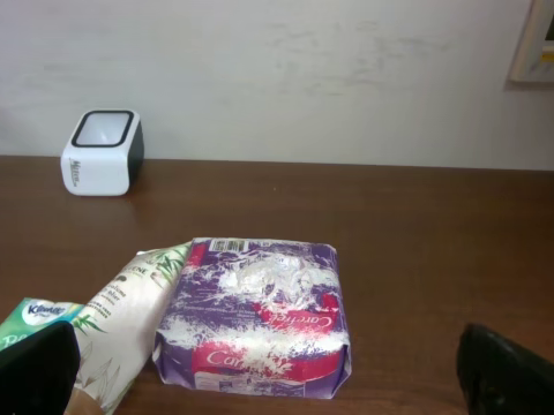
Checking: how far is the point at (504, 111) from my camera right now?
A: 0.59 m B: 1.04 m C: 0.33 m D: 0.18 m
A
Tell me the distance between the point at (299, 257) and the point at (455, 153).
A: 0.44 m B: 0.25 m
A
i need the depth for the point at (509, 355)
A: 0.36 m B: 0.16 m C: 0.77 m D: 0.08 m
D
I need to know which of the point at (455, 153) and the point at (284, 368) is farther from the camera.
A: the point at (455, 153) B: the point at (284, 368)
A
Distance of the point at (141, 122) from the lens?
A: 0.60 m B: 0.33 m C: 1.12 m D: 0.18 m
A
